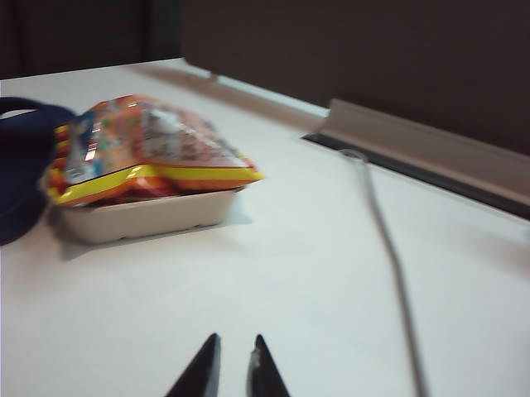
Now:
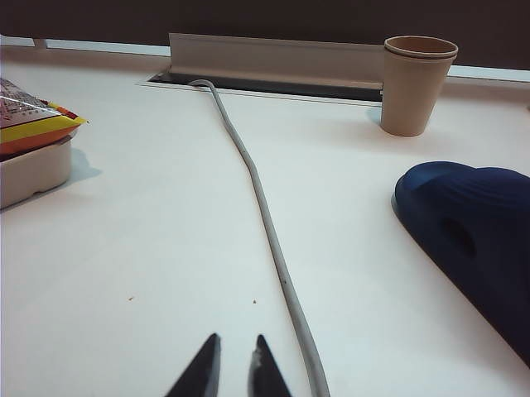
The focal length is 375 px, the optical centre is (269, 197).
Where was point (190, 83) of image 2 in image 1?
[343, 151]
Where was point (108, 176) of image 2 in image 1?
[258, 227]
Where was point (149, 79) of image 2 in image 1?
[303, 136]
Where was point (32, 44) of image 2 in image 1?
[206, 76]
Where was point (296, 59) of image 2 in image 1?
[454, 153]
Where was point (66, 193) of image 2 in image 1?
[221, 234]
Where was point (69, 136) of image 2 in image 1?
[244, 187]
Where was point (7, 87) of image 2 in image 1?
[211, 131]
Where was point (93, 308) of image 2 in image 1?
[234, 371]
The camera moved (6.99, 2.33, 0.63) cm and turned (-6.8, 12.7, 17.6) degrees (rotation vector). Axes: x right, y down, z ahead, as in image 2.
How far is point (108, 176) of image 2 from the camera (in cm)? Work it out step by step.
Match in image 1: (258, 227)
Lens distortion: small
Corrected for the turn = (258, 227) rotated by (6.8, -12.7, -17.6) degrees = (177, 198)
Parallax in x = 177 - 108 = 69 px
Pixels from centre = 177 - 269 = -92 px
Depth = (focal length * move right - pixels from centre * move ahead) / parallax = (375 * 6.99 - (-92) * 0.63) / 69 = (2621.25 - (-57.96)) / 69 = 2679.21 / 69 = 38.8 cm
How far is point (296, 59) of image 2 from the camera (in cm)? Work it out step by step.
Match in image 1: (454, 153)
Lens distortion: small
Corrected for the turn = (454, 153) rotated by (6.8, -12.7, -17.6) degrees = (337, 73)
Parallax in x = 337 - 296 = 41 px
Pixels from centre = 337 - 269 = 68 px
Depth = (focal length * move right - pixels from centre * move ahead) / parallax = (375 * 6.99 - 68 * 0.63) / 41 = (2621.25 - 42.84) / 41 = 2578.41 / 41 = 62.9 cm
